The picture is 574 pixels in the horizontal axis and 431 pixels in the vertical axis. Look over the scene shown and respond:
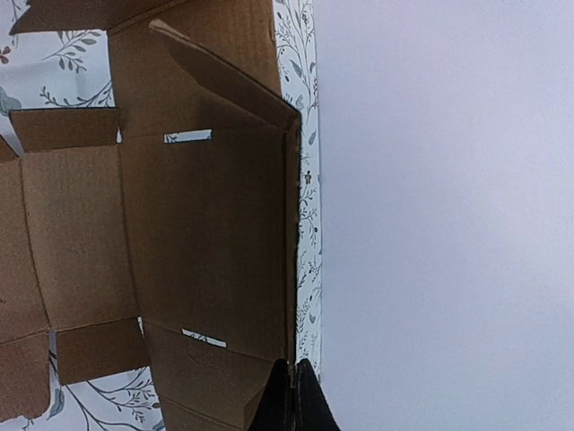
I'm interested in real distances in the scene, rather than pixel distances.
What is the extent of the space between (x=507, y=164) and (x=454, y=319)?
226 mm

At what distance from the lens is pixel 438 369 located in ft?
1.306

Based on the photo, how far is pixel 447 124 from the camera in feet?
1.144

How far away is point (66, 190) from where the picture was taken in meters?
0.141

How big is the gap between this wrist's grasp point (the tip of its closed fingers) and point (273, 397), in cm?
2.6

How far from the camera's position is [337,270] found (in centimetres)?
46.4

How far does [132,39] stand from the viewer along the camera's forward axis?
0.151 meters

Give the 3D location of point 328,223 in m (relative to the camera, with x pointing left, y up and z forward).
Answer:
(-0.060, -0.014, 0.459)

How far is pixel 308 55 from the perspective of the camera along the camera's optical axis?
40.2cm

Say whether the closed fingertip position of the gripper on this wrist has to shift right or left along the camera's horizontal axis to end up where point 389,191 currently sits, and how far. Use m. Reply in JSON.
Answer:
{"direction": "right", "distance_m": 0.138}

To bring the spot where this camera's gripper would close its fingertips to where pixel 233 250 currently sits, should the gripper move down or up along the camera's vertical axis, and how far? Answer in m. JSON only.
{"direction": "up", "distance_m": 0.036}

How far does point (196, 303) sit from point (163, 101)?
0.111m

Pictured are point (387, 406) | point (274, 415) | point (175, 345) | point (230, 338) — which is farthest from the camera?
point (387, 406)

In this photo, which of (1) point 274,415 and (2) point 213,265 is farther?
(2) point 213,265

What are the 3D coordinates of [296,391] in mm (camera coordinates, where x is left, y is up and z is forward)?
(-2, -50, 76)

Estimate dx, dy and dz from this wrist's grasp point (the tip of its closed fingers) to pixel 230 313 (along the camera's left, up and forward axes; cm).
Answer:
(3.1, 0.2, 5.4)

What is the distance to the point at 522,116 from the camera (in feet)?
0.965

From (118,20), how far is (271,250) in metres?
0.166

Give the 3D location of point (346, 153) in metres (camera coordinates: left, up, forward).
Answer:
(-0.083, 0.087, 0.428)

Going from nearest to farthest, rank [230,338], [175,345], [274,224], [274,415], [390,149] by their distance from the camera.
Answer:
[274,415] < [274,224] < [230,338] < [175,345] < [390,149]

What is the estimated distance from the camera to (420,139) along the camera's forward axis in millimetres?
371

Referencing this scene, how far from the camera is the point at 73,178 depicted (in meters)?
0.144

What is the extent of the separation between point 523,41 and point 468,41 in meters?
0.078

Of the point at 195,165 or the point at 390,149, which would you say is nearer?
the point at 195,165

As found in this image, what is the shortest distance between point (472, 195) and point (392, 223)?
11.8 cm

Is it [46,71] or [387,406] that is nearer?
[46,71]

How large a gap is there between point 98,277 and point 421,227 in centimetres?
37.6
